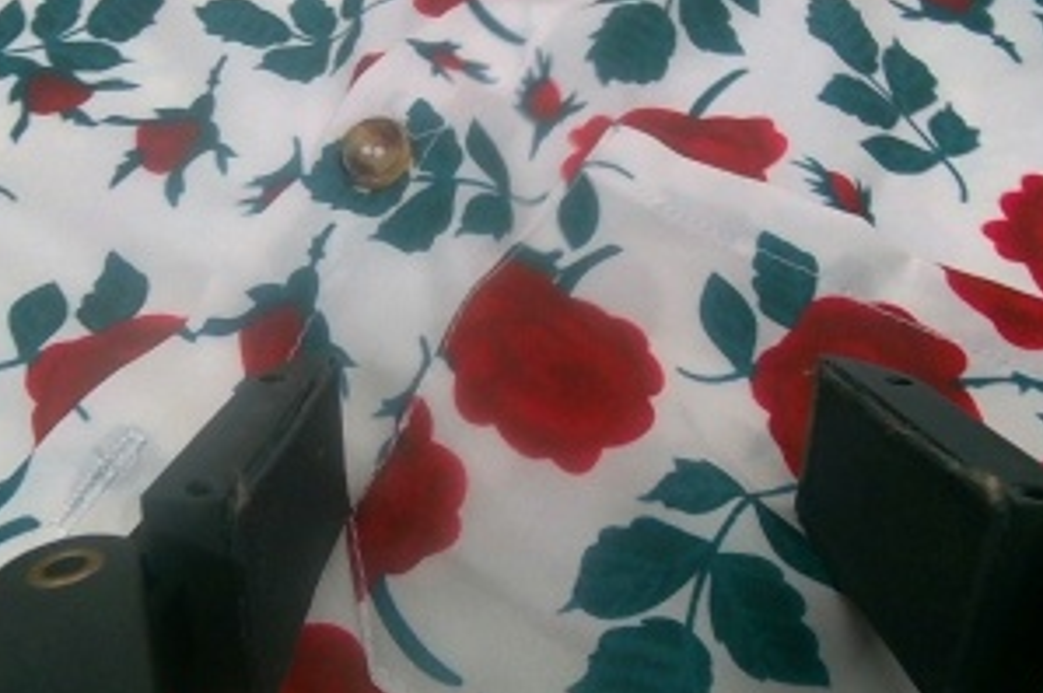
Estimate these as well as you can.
Since the small round button won't move, the flowered cloth at 547,358 must go to the left in the image to meet it.
The way the small round button must go, vertically in the frame, to land at the flowered cloth at 547,358 is down.
